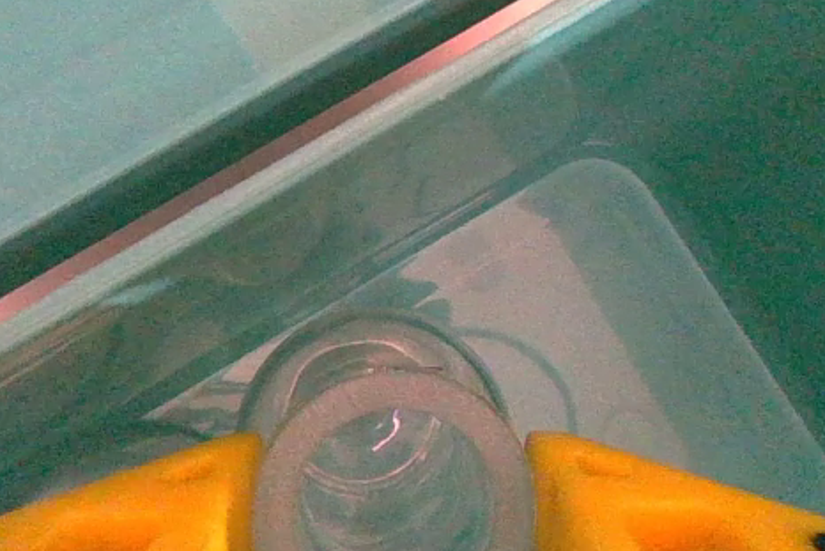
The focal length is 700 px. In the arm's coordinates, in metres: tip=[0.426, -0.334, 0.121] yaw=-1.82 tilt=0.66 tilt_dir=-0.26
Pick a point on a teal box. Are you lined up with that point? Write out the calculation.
Teal box: pixel (808, 140)
Where the gripper would land if lowered straight down: (395, 469)
Gap right in the picture ≈ 0.078 m
Gap up in the picture ≈ 0.053 m
Picture right, in the arm's axes = (cos(yaw), sin(yaw)) = (cos(-1.82), sin(-1.82)) = (-0.247, -0.969)
Picture up, in the arm's axes = (-sin(yaw), cos(yaw)) = (0.969, -0.247)
Move = gap right · picture right + gap up · picture up = 0.078 · (-0.247, -0.969) + 0.053 · (0.969, -0.247) = (0.032, -0.089) m
Target = tip + move = (0.426, -0.334) + (0.032, -0.089) = (0.458, -0.423) m
Distance to move = √(0.032² + (-0.089)²) = 0.095 m
Lined up (within 0.02 m)? 0.095 ≥ 0.02, so no
